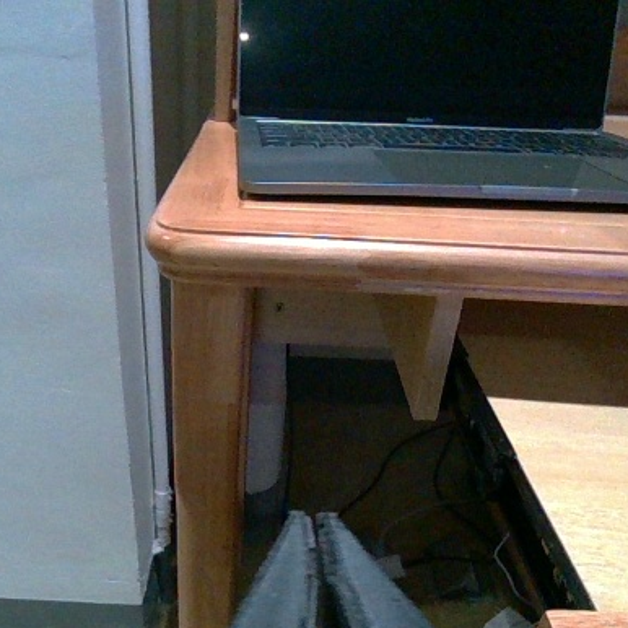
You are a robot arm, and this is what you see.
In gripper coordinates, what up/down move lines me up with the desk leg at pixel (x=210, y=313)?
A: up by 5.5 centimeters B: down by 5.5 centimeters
B
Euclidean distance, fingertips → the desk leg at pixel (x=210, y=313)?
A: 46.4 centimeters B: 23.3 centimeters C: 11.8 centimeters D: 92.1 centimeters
B
